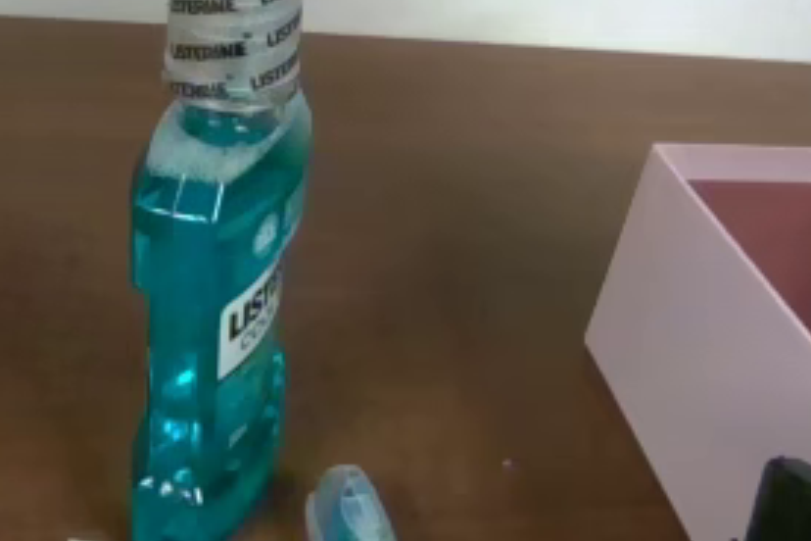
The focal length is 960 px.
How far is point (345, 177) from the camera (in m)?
0.480
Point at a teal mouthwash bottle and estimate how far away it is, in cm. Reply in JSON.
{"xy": [227, 148], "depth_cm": 22.4}
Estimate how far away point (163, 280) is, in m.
0.229
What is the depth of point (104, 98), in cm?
52.7
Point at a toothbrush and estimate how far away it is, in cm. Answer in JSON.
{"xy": [345, 524], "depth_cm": 27.6}
